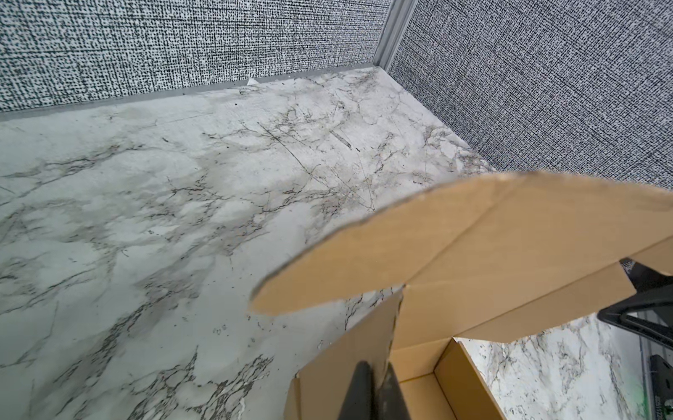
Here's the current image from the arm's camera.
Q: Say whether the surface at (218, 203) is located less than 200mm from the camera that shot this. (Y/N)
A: N.
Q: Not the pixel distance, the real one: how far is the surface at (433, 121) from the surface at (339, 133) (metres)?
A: ~0.256m
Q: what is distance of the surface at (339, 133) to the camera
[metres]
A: The depth is 0.465m.
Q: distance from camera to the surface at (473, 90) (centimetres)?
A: Close to 61.4cm.
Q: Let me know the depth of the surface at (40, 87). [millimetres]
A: It's about 342mm away.
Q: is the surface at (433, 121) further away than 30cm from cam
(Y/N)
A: Y.
